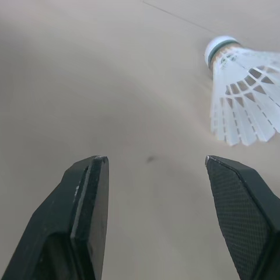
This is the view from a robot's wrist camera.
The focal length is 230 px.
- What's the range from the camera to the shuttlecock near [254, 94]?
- Measured from the camera, the shuttlecock near [254, 94] is 17 centimetres away.
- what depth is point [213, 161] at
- The distance between the lens and point [213, 161] is 9 centimetres.
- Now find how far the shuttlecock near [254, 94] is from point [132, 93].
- Going straight from point [132, 93] to the shuttlecock near [254, 94] covers 9 centimetres.
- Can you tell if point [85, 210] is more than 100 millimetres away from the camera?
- No
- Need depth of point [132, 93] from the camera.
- The range from the camera to point [132, 93] is 17 centimetres.
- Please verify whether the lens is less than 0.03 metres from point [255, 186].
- No
